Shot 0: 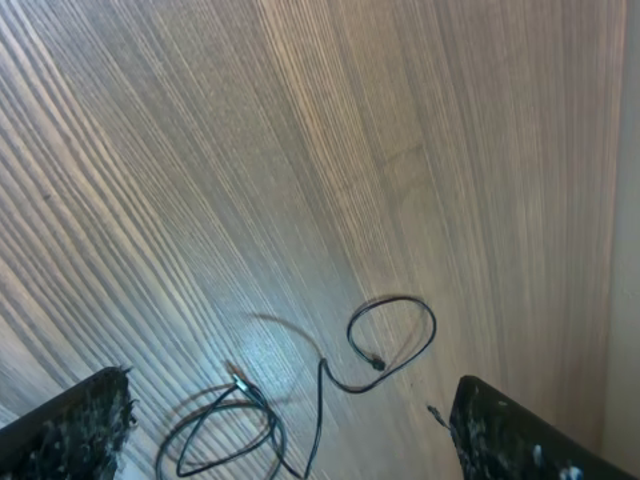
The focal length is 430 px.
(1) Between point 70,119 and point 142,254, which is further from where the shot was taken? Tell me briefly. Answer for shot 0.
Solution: I'd go with point 142,254.
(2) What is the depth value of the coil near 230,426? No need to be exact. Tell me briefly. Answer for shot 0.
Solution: Maybe 15 inches.
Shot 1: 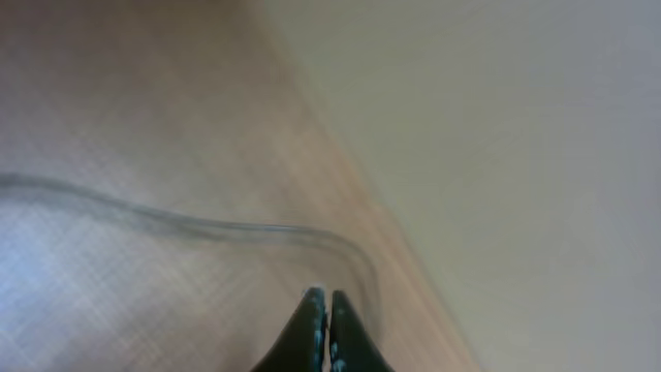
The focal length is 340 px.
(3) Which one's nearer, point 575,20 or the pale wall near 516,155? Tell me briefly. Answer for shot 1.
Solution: Point 575,20 is nearer.
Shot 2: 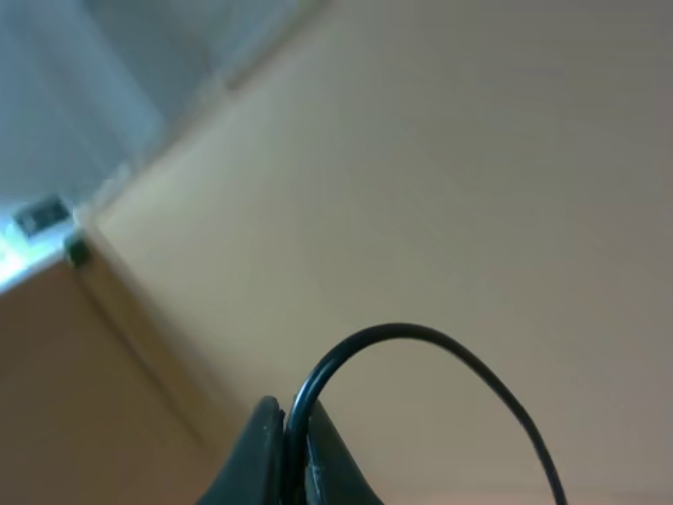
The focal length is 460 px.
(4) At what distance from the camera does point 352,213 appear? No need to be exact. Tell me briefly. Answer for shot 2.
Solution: About 16 inches from the camera.
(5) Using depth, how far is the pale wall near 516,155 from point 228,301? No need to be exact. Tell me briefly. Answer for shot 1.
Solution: Roughly 8 inches in a straight line.
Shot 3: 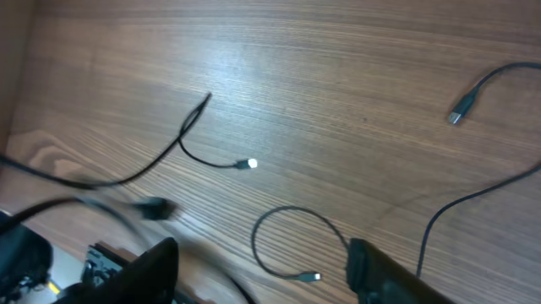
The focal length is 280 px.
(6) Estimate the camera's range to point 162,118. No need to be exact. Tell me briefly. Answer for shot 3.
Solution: Point 162,118 sits about 21 inches away.
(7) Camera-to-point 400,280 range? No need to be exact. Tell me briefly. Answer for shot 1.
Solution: About 11 inches.
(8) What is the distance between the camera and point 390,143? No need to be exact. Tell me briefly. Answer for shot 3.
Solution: Approximately 15 inches.
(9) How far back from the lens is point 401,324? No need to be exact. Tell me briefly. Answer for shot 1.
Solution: 11 inches or so.
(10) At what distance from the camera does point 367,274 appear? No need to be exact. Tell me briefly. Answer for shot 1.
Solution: Close to 11 inches.
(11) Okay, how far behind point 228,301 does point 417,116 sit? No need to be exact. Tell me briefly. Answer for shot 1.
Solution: The gap is 2 inches.
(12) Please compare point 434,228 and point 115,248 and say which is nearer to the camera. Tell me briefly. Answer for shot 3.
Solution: It's point 434,228.
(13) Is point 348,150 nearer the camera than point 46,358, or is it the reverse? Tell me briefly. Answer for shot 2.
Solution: The closer one is point 348,150.
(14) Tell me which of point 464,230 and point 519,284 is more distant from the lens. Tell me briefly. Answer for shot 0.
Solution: The farther one is point 519,284.
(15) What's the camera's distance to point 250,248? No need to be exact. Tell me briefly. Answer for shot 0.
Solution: Close to 13 inches.
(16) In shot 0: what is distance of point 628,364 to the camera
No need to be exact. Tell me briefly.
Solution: I'd estimate 29 inches.
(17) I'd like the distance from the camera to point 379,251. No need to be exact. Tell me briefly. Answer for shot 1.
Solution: Approximately 11 inches.
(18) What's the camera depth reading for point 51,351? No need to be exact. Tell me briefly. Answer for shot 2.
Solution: Somewhere near 23 inches.
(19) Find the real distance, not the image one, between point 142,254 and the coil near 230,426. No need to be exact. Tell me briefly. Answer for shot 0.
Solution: 7 inches or so.
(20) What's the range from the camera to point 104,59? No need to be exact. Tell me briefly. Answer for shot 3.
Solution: Roughly 23 inches from the viewpoint.
